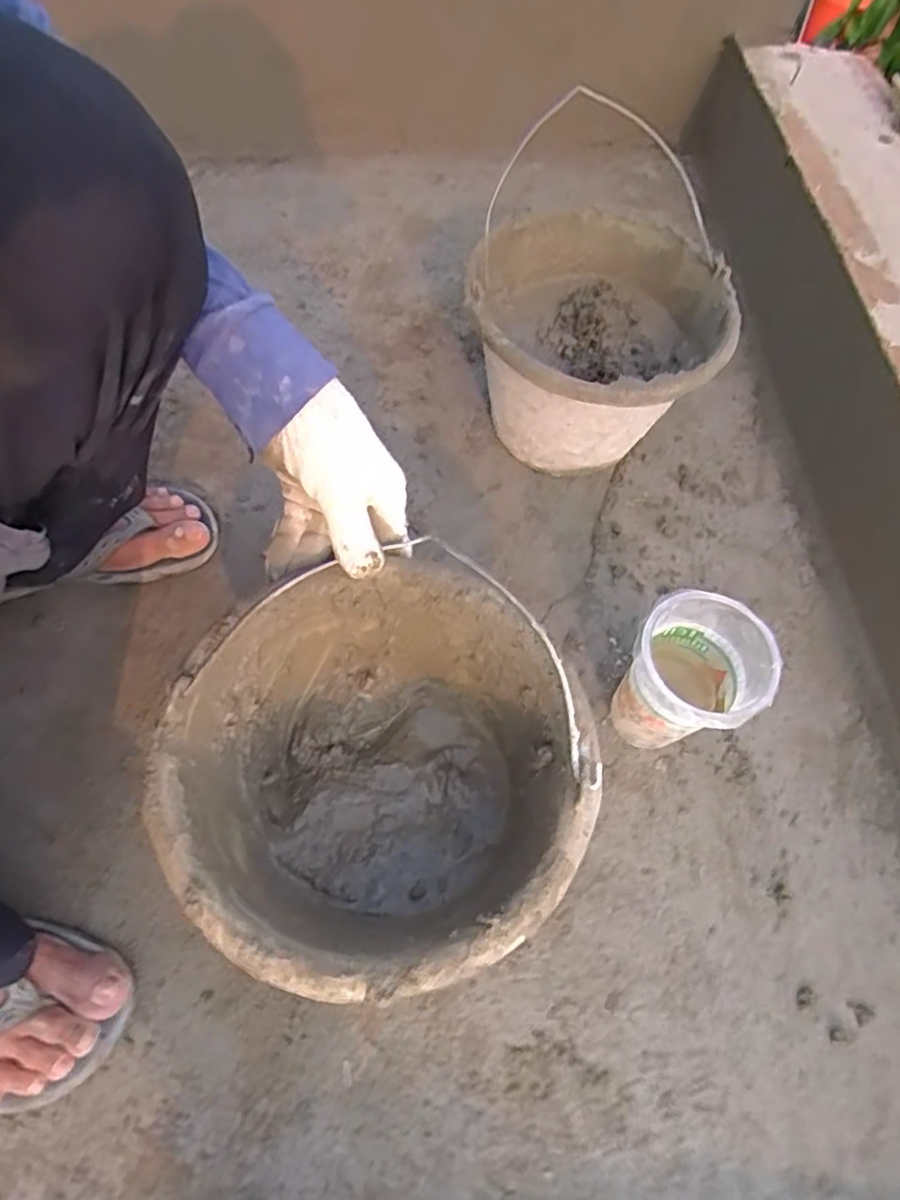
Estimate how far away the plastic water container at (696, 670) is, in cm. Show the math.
Edge pixels: (619, 683), (780, 681)
True span: about 12.5 cm
Apparent span = sqrt((780 - 619)^2 + (683 - 681)^2) = 161 px
Focal length: about 650 px
Depth = focal length * true span / apparent span = 650 * 12.5 / 161 = 50.5 cm
